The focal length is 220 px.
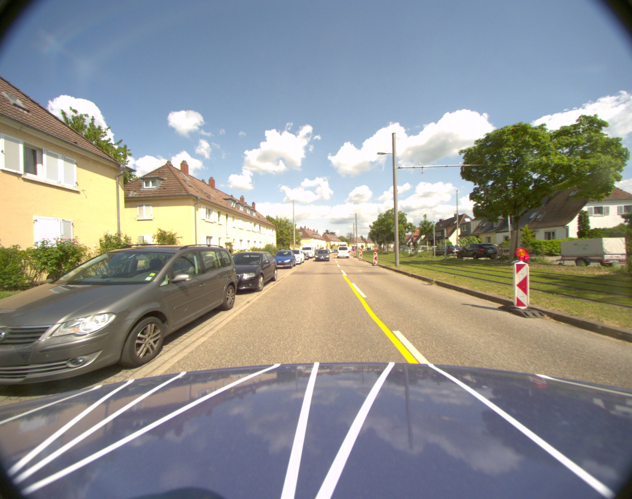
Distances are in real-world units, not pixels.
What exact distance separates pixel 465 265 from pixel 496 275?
17.4ft

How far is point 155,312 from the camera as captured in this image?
3192 mm

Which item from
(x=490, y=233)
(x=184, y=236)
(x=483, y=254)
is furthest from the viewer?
(x=490, y=233)

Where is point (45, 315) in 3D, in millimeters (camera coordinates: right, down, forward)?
(-3136, 732, 2560)

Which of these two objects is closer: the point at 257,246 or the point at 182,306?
the point at 182,306

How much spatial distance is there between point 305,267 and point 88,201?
13.9 metres

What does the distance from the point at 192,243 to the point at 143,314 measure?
19.2 m

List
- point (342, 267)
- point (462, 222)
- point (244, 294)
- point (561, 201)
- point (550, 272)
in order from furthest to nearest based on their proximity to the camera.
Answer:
point (462, 222), point (561, 201), point (342, 267), point (550, 272), point (244, 294)

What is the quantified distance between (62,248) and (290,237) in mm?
45911

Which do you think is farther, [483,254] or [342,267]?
[483,254]

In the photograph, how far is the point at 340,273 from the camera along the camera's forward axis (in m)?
14.1

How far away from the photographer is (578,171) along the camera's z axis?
13046 millimetres

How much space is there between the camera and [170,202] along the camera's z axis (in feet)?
65.3

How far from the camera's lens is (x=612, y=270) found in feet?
33.6

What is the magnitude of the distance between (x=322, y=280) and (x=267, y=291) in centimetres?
388

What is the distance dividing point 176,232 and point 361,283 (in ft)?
58.9

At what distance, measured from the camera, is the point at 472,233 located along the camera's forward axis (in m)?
44.0

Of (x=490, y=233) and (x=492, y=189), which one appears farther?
(x=490, y=233)

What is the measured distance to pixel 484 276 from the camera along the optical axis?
10895 millimetres

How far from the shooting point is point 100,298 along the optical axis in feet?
9.58

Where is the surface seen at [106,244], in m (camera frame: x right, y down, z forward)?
(-11.11, -0.40, 11.71)

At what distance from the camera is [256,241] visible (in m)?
36.5

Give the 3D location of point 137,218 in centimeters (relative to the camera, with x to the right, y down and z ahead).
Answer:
(-1631, -301, 2016)
